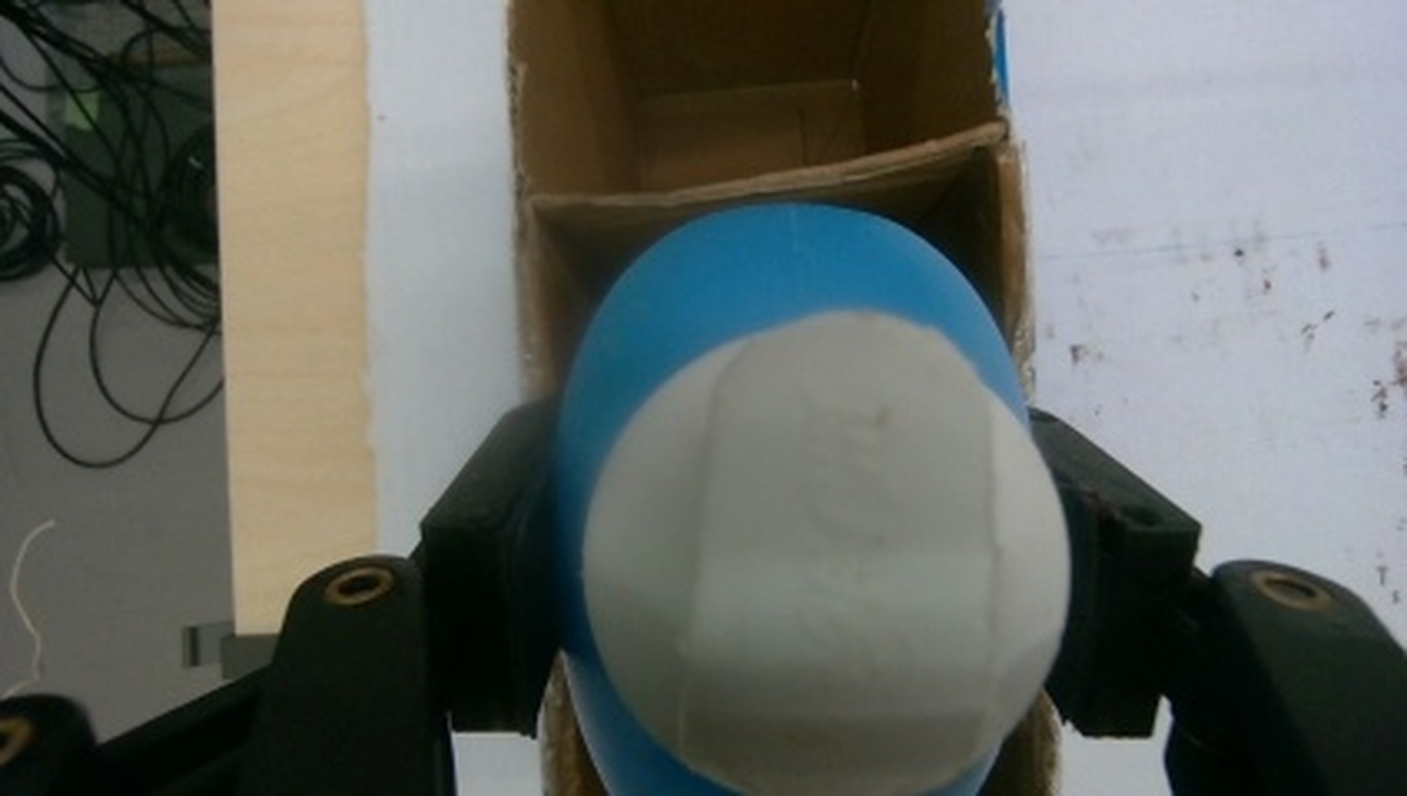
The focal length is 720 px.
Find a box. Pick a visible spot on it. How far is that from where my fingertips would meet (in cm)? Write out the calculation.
Where the fingertips would meet: at (764, 446), depth: about 11.4 cm
Box: at (701, 107), depth: about 30.6 cm
Forward = object depth - fingertip depth = 30.6 - 11.4 = 19.2 cm
Right of the fingertips: about -1.0 cm
Down from the fingertips: about -13.1 cm
Distance = sqrt(forward^2 + right^2 + down^2) = sqrt(19.2^2 + (-1.0)^2 + (-13.1)^2) = 23.3 cm
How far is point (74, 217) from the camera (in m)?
1.063
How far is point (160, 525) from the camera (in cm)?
112.4
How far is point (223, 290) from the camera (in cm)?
35.2
